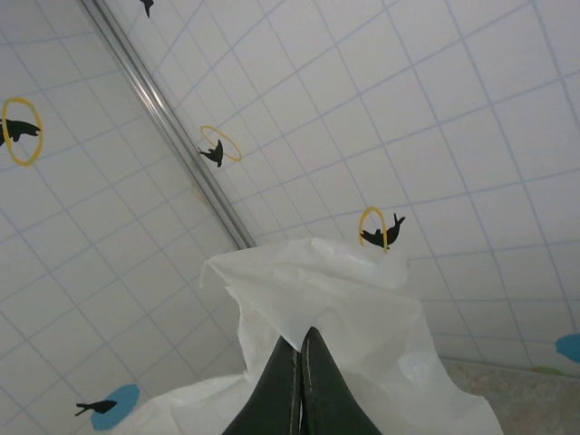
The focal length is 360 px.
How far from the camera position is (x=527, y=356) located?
50.3cm

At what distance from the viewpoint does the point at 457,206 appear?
45.2 cm

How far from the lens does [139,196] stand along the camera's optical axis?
0.687 m

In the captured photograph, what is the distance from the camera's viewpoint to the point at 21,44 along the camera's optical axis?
0.601 meters

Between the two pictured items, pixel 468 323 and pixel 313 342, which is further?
pixel 468 323

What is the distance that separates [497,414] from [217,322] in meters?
0.517

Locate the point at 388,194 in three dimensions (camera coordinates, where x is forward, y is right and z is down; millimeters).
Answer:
(509, 136, -34)

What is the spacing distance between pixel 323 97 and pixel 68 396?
0.617m

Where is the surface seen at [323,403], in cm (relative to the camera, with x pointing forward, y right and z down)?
(5.8, 0.5, 3.1)

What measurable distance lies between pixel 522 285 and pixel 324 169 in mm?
313

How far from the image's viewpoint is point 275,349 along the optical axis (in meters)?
0.079

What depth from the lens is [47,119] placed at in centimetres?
61.0

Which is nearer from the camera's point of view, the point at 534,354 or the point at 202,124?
the point at 534,354

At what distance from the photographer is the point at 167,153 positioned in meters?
0.734

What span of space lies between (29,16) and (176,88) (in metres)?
0.265

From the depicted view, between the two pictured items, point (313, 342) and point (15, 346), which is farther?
point (15, 346)

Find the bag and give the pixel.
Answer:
(335,299)

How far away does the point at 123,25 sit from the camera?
0.681 metres
